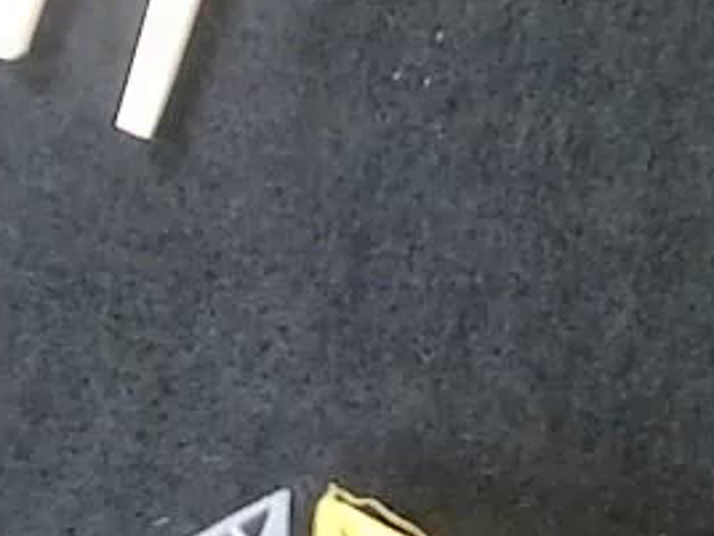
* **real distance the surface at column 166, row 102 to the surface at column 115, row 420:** 3.7 centimetres
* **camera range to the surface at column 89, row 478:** 13.8 centimetres
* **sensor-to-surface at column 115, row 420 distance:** 13.9 centimetres
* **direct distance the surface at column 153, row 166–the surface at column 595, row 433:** 5.9 centimetres
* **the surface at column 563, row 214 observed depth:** 13.5 centimetres
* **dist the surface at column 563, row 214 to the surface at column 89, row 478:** 6.2 centimetres
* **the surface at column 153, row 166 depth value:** 14.2 centimetres
